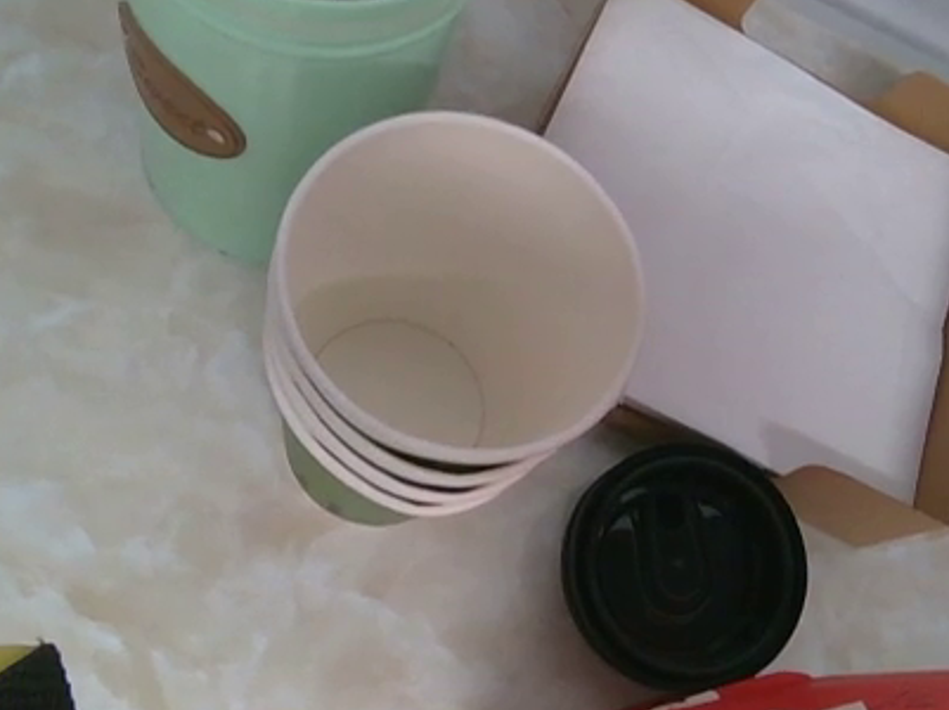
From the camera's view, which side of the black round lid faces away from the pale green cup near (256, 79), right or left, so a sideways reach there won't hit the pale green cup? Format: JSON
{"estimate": "right"}
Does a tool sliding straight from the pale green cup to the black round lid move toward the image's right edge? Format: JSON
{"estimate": "yes"}
